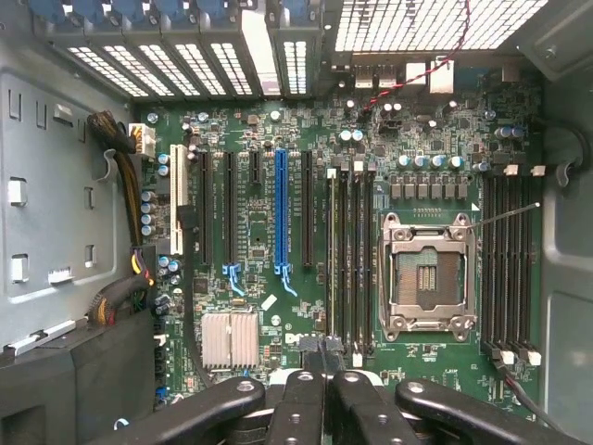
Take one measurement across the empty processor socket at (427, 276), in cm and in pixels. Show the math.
Real span ≈ 8.4 cm
Opposite edges: (427, 225), (427, 331)
Span in the image = 331 - 225 = 106 px
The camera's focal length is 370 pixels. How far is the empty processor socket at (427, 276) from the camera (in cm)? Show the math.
Depth = focal length · real span / span in the image = 370 · 8.4 / 106 = 29.3 cm
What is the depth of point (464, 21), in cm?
21.6
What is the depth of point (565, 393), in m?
0.267
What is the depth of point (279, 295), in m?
0.297
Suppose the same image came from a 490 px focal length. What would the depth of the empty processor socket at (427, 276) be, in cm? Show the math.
Depth = focal length · real span / span in the image = 490 · 8.4 / 106 = 38.8 cm
